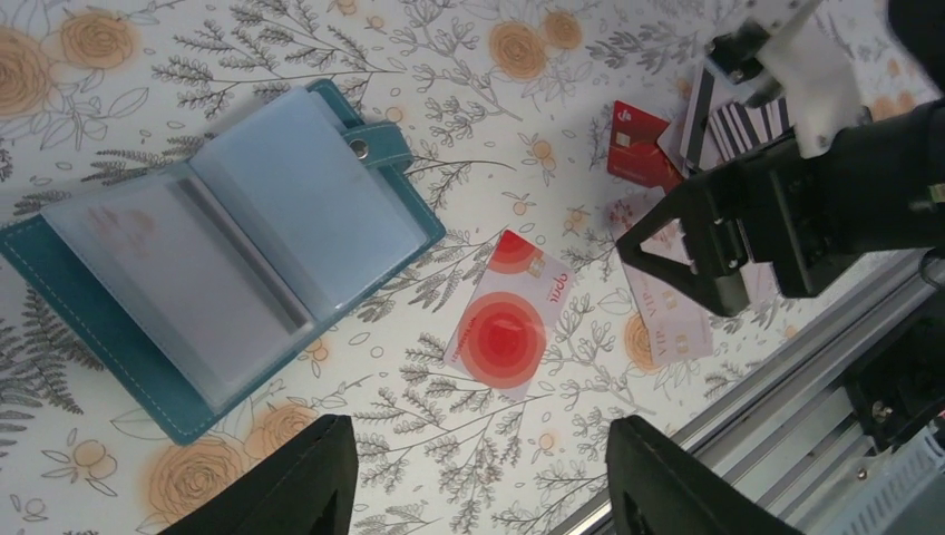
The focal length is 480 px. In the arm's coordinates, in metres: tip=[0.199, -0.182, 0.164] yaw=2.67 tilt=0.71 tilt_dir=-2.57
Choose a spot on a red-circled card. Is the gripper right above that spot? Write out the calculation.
Red-circled card: pixel (497, 346)
Going straight down, the gripper lands at: (360, 383)
Gap right in the image ≈ 0.076 m
Gap up in the image ≈ 0.018 m
Image right, in the arm's axes = (cos(yaw), sin(yaw)) = (cos(2.67), sin(2.67)) = (-0.891, 0.454)
Image up, in the arm's axes = (-sin(yaw), cos(yaw)) = (-0.454, -0.891)
Move = gap right * image right + gap up * image up = 0.076 * (-0.891, 0.454) + 0.018 * (-0.454, -0.891) = (-0.076, 0.018) m
New position = tip + move = (0.199, -0.182) + (-0.076, 0.018) = (0.123, -0.164) m
Distance to move = sqrt((-0.076)^2 + 0.018^2) = 0.078 m
Lined up (within 0.02 m)? 0.078 >= 0.02, so no
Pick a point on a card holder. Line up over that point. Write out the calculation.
Card holder: pixel (286, 259)
Going straight down, the gripper lands at: (360, 383)
Gap right in the image ≈ -0.037 m
Gap up in the image ≈ 0.060 m
Image right, in the arm's axes = (cos(yaw), sin(yaw)) = (cos(2.67), sin(2.67)) = (-0.891, 0.454)
Image up, in the arm's axes = (-sin(yaw), cos(yaw)) = (-0.454, -0.891)
Move = gap right * image right + gap up * image up = -0.037 * (-0.891, 0.454) + 0.060 * (-0.454, -0.891) = (0.006, -0.070) m
New position = tip + move = (0.199, -0.182) + (0.006, -0.070) = (0.205, -0.252) m
Distance to move = sqrt(0.006^2 + (-0.070)^2) = 0.070 m
Lined up before the move (within 0.02 m)? 0.070 >= 0.02, so no
